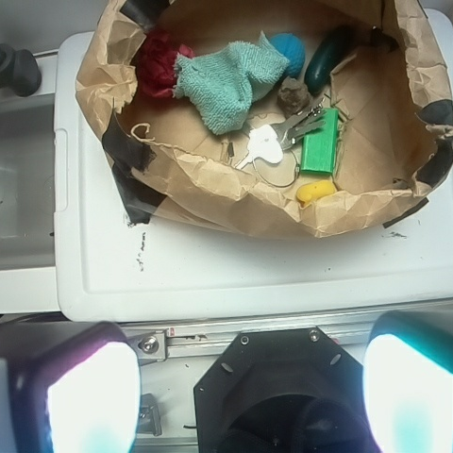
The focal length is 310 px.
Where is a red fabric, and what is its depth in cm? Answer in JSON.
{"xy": [157, 63], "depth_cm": 25.9}
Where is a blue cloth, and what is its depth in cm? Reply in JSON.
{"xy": [227, 79], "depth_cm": 26.5}
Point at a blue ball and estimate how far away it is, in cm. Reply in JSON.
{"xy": [287, 48], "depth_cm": 26.5}
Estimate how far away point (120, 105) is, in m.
0.20
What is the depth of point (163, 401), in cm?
27.4
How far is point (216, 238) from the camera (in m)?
0.29
